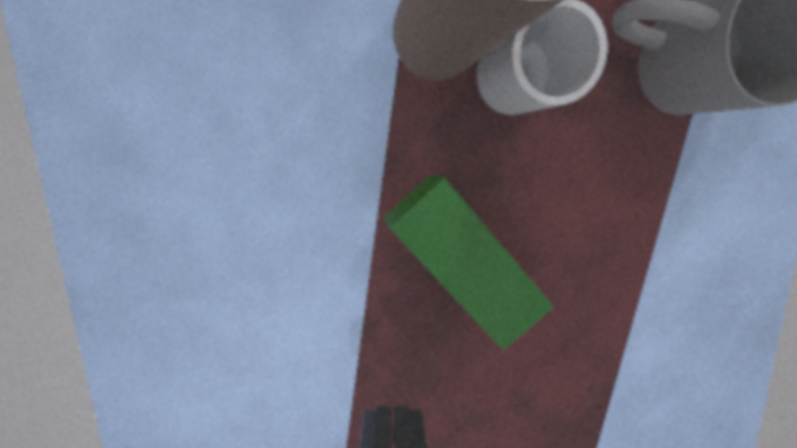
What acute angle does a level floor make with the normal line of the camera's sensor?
77 deg
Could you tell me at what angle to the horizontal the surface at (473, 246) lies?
0 deg
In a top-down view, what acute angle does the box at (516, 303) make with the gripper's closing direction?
49 deg
